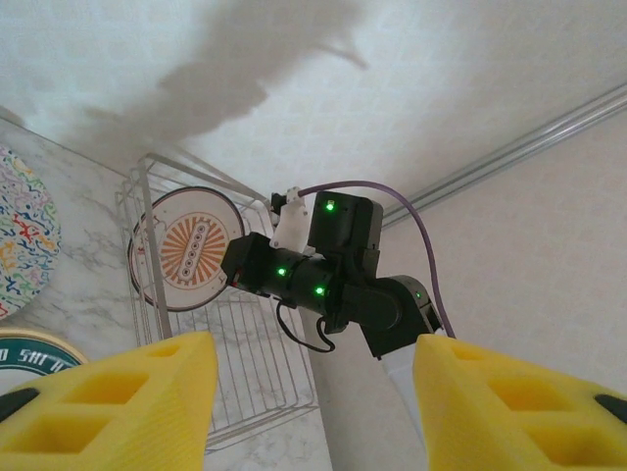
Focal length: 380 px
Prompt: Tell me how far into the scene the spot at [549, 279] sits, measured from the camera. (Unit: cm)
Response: About 70.4 cm.

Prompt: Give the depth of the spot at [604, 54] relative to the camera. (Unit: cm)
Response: About 62.8 cm.

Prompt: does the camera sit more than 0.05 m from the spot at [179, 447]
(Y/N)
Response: Y.

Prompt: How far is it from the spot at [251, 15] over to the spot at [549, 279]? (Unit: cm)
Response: About 66.5 cm.

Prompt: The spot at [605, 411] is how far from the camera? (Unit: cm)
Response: About 6.0 cm.

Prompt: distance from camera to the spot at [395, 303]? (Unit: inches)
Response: About 13.1 in.

